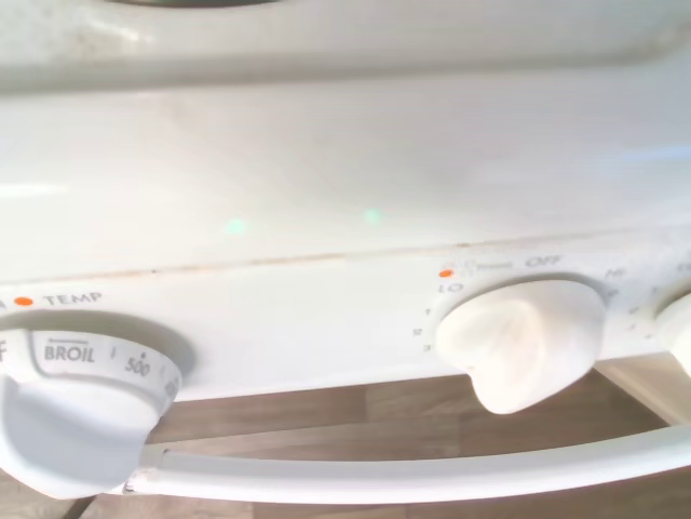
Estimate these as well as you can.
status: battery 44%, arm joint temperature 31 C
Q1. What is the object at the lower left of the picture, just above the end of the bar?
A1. It is the oven's temperature knob.

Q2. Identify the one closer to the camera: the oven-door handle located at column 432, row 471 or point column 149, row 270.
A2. Point column 149, row 270 sits closer.

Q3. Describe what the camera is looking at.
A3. The camera is looking down at the front of a white stove with several white knobs on its control panel. A long white bar runs below the panel, and a wood-look floor shows underneath. There are some brownish marks along the seam above the knobs.

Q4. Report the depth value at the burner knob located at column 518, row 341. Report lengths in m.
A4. Somewhere near 0.176 meters.

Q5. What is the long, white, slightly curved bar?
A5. The oven door handle

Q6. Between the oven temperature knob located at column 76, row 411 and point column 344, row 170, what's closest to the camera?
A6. Point column 344, row 170 is nearer.

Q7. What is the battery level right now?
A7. The battery is at 44%.

